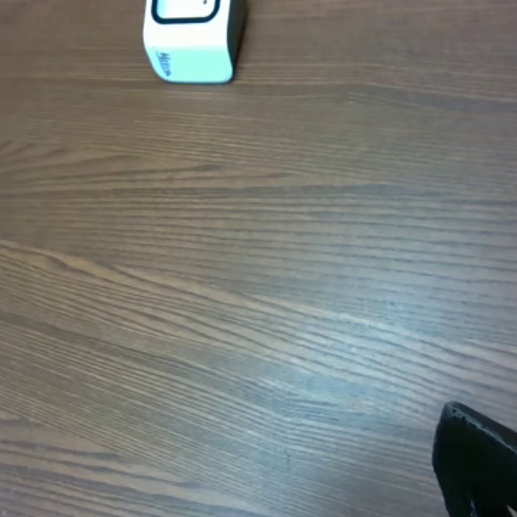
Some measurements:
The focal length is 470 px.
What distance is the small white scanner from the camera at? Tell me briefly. Roughly 444 mm.
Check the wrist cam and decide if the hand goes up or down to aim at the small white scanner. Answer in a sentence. Move the hand up.
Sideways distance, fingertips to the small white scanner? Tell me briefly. Just about 16 mm to the left.
